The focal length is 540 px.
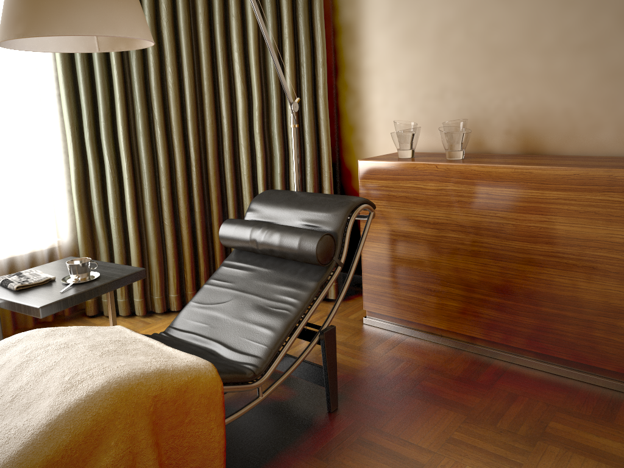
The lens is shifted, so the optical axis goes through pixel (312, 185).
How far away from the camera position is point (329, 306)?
3.20 metres

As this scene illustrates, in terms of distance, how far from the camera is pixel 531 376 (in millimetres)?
2294

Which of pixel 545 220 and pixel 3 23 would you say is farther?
pixel 545 220

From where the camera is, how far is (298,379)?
237 cm

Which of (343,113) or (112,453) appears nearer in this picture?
(112,453)

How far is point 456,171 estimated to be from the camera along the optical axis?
2.44 meters

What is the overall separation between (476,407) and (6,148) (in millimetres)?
2595

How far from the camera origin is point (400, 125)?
107 inches

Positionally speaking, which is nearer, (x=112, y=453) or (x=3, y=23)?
(x=112, y=453)

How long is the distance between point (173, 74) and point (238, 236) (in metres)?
1.21

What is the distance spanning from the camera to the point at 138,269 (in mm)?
2342

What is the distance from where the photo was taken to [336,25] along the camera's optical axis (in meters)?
3.27

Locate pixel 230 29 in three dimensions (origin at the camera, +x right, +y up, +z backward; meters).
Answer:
(-0.46, 0.89, -3.06)

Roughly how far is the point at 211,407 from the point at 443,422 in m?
0.91

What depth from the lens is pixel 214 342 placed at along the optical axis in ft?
6.57

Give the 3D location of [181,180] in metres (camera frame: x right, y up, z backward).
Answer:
(-0.76, 0.03, -3.12)

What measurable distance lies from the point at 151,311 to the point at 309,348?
1589 millimetres

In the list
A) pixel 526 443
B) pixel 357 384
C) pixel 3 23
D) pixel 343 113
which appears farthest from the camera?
pixel 343 113

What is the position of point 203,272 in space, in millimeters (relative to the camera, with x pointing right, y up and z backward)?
(-654, -524, -3235)

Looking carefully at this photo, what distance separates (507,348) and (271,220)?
122 cm

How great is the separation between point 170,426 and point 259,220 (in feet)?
3.48

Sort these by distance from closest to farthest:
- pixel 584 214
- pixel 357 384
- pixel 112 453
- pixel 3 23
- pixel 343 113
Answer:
1. pixel 112 453
2. pixel 3 23
3. pixel 584 214
4. pixel 357 384
5. pixel 343 113

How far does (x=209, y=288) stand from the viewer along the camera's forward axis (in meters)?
2.28
